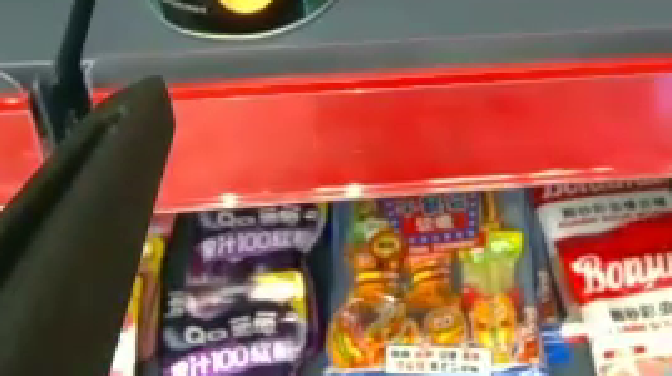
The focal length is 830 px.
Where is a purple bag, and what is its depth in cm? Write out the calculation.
Pixel: (241, 317)
Endpoints: (164, 347), (302, 356)
Size in pixels = sqrt((302 - 164)^2 + (356 - 347)^2) = 138 px
Real size ≈ 10.1 cm
Distance = focal length * real size / size in pixels = 830 * 10.1 / 138 = 60.7 cm
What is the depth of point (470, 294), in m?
0.604
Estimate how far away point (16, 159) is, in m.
0.243
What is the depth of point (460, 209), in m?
0.645
